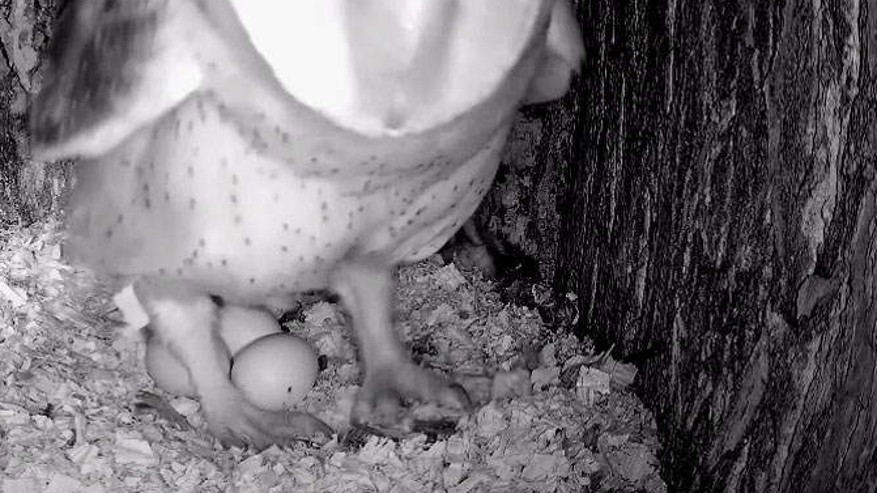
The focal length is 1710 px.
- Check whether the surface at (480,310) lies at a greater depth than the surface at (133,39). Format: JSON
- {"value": true}
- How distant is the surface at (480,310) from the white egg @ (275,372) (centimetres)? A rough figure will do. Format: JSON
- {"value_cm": 13}
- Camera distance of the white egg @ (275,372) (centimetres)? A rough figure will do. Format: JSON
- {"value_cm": 66}
